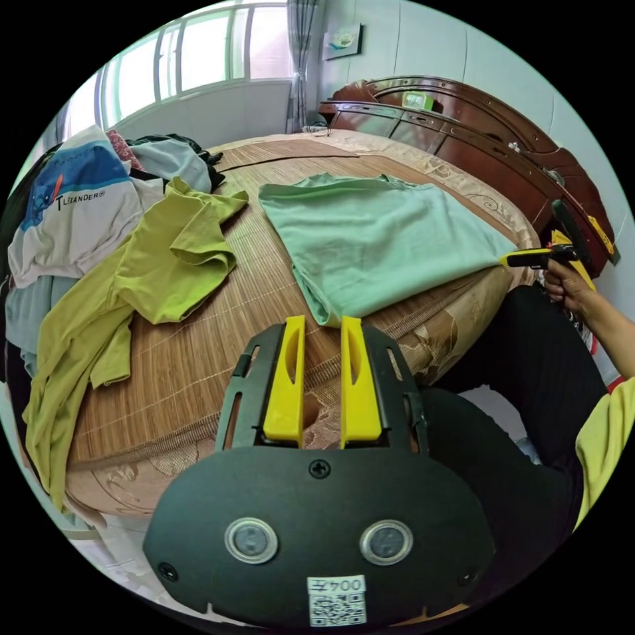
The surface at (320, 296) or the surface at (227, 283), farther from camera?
The surface at (227, 283)
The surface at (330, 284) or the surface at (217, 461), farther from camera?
The surface at (330, 284)
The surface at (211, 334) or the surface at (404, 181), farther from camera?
The surface at (404, 181)
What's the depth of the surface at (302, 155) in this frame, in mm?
720 mm
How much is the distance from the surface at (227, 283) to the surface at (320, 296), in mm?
148 mm
